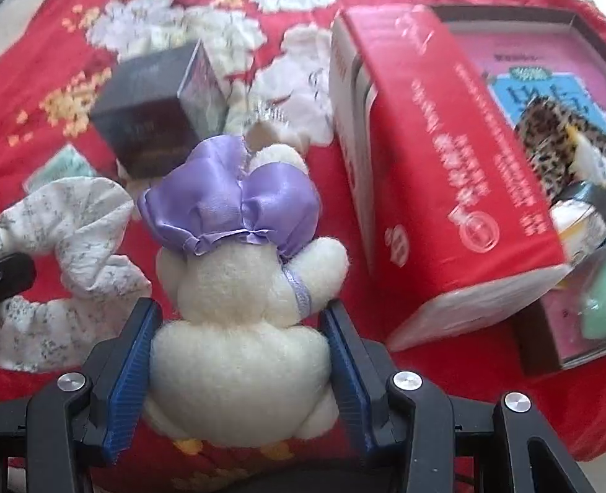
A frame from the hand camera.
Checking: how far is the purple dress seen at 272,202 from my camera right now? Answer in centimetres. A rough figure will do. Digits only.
11
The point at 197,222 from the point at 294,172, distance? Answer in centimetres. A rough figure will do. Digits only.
4
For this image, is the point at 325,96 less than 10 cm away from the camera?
No.
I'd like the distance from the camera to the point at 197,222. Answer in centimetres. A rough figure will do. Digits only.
11
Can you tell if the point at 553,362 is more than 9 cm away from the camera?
Yes.
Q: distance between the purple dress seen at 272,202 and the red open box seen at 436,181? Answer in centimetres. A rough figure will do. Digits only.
7
